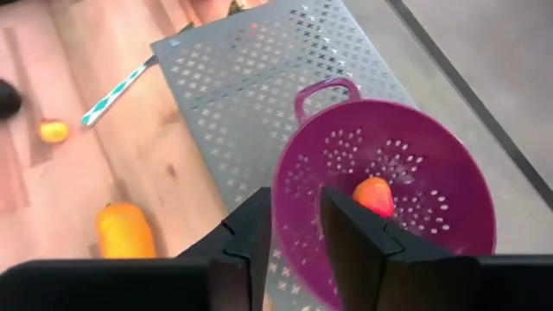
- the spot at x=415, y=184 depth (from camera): 23.4 cm
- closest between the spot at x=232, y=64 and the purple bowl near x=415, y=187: the purple bowl near x=415, y=187
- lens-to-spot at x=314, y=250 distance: 20.5 cm
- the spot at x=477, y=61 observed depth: 155.9 cm
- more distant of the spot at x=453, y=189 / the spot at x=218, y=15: the spot at x=218, y=15
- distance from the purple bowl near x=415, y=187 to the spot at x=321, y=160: 8.1 cm
